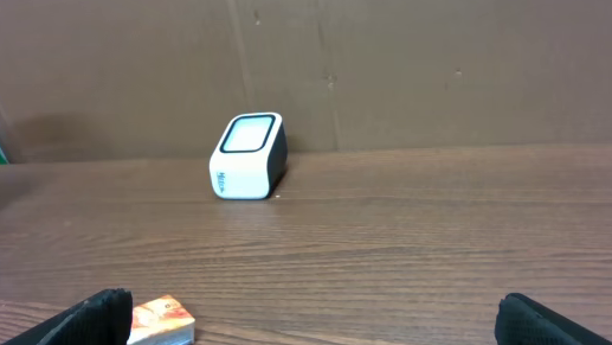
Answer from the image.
front-most of the spot at pixel (483, 69), the spot at pixel (253, 312): the spot at pixel (253, 312)
distance between the spot at pixel (253, 312) and the spot at pixel (264, 149): 24.0 cm
more distant: the spot at pixel (208, 59) or the spot at pixel (100, 312): the spot at pixel (208, 59)
the spot at pixel (264, 149) depth estimate: 53.2 cm
the spot at pixel (555, 274) distance to camera: 32.8 cm
